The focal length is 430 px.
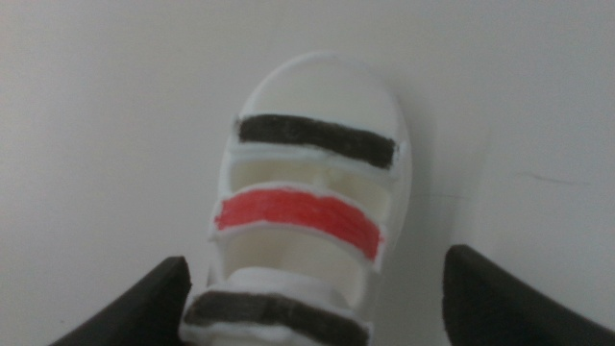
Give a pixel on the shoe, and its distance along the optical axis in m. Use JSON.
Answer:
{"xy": [312, 201], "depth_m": 0.098}

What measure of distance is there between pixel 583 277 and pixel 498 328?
0.220 ft

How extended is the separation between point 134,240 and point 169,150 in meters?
0.032

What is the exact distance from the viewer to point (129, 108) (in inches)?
5.66

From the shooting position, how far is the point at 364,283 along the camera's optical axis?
96 millimetres

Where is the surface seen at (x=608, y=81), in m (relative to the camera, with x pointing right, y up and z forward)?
(0.096, 0.029, 0.139)

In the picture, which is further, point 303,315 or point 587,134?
point 587,134

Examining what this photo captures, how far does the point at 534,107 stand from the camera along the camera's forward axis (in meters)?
0.139

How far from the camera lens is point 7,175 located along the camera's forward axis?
0.145 meters

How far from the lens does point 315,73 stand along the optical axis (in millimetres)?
116

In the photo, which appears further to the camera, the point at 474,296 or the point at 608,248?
the point at 608,248

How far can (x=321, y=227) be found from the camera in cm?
9.6

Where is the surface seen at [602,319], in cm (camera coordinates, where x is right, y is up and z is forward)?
(9.3, -4.6, 13.7)

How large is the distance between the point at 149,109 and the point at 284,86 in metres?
0.054

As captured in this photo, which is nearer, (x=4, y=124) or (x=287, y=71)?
(x=287, y=71)

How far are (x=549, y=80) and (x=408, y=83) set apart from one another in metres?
0.044

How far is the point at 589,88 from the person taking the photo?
0.455ft

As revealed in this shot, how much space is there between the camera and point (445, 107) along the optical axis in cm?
14.0
